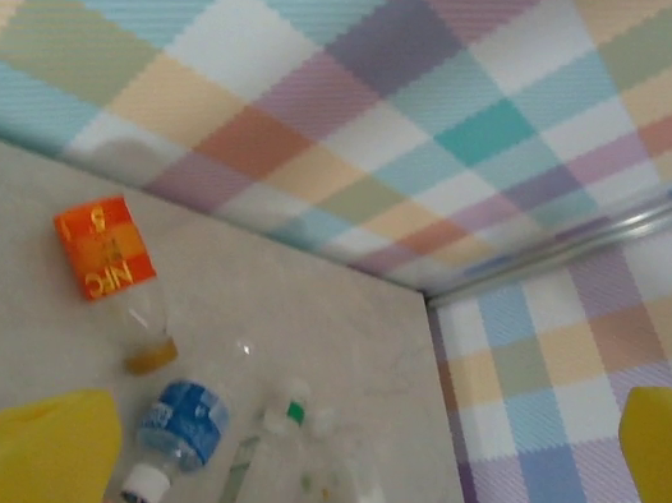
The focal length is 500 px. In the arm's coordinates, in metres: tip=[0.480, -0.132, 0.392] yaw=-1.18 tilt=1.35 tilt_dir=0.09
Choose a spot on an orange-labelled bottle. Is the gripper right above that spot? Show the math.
Orange-labelled bottle: at (104, 249)
Spot straight below the gripper: left of the image
Offset right in the image ~ 0.040 m
Offset up in the image ~ 0.224 m
Image right, in the arm's axes = (cos(yaw), sin(yaw)) = (cos(-1.18), sin(-1.18)) = (0.381, -0.925)
Image up, in the arm's axes = (-sin(yaw), cos(yaw)) = (0.925, 0.381)
Move = offset right * image right + offset up * image up = 0.040 * (0.381, -0.925) + 0.224 * (0.925, 0.381) = (0.222, 0.048) m
Target = tip + move = (0.480, -0.132) + (0.222, 0.048) = (0.702, -0.084) m
Distance to move = sqrt(0.222**2 + 0.048**2) = 0.227 m
Lined up (within 0.02 m)? 0.227 >= 0.02, so no
